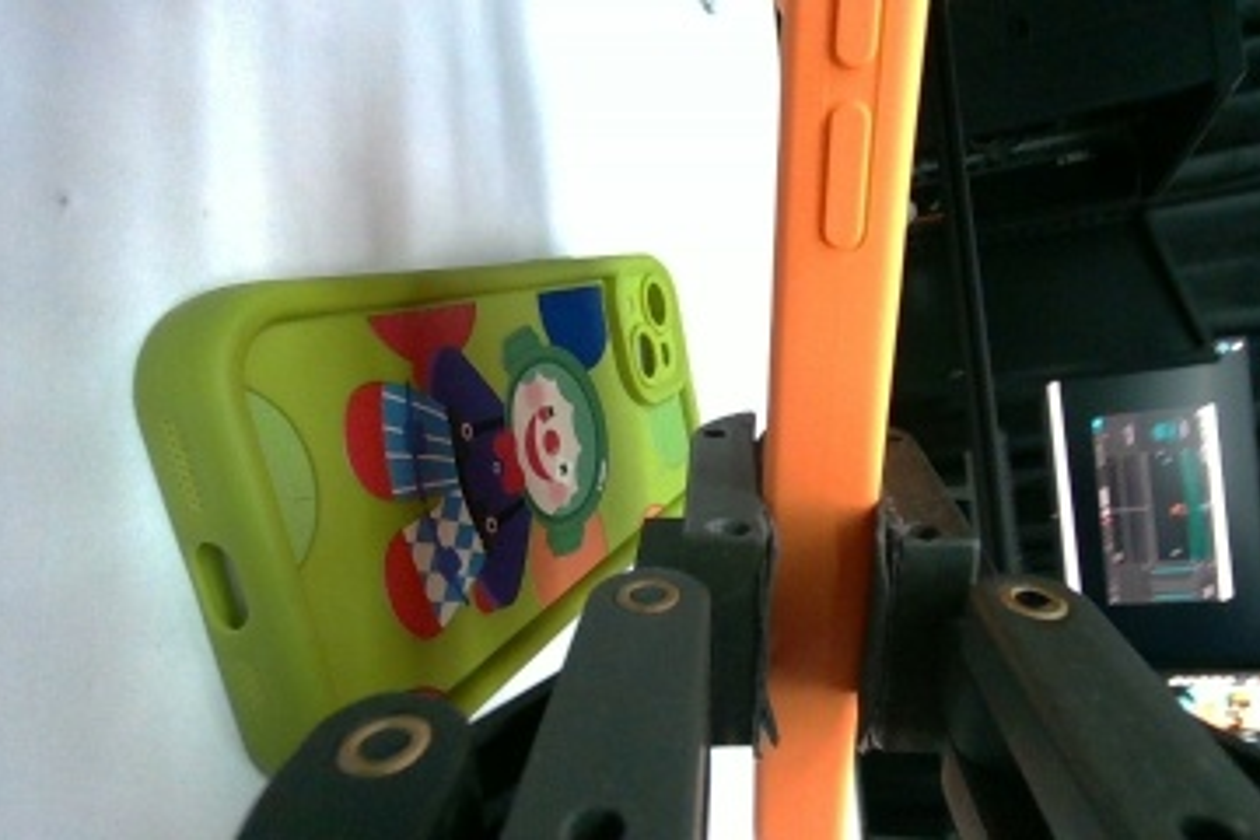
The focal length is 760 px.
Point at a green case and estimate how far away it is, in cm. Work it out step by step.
Position in the image: (418, 428)
Edge pixels: (382, 274), (504, 676)
Size in pixels = sqrt((504 - 382)^2 + (676 - 274)^2) = 420 px
Physical size: about 7.4 cm
Distance from the camera = focal length * physical size / size in pixels = 760 * 7.4 / 420 = 13.4 cm
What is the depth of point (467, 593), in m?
0.13
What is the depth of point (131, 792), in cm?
8.9
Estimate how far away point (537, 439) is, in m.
0.16
